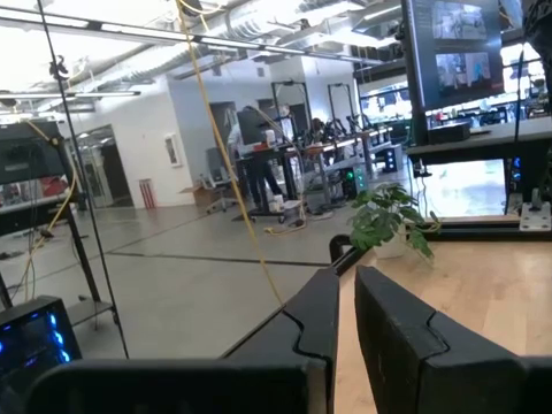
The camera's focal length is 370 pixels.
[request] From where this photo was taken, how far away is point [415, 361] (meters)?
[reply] Seen from the camera, point [415, 361] lies at a depth of 0.058 m.
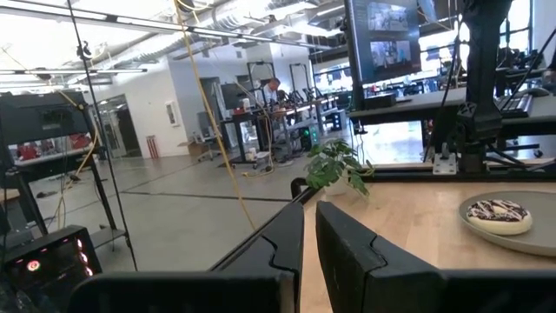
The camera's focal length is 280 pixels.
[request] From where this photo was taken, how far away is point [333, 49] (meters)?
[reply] Seen from the camera, point [333, 49] lies at a depth of 4.847 m.
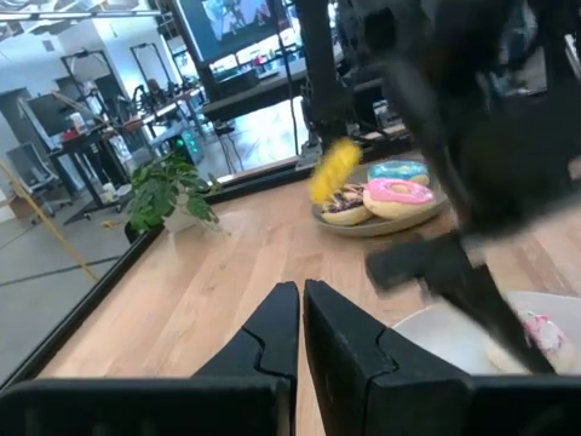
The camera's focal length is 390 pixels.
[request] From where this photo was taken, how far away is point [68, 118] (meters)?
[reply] Seen from the camera, point [68, 118] lies at a depth of 3.789 m.
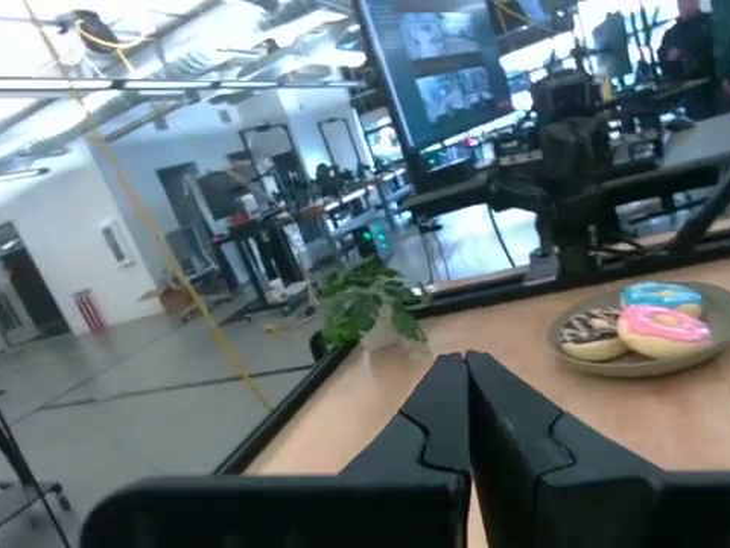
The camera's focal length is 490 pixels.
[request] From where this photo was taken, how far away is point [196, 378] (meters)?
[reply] Seen from the camera, point [196, 378] lies at a depth of 3.539 m.
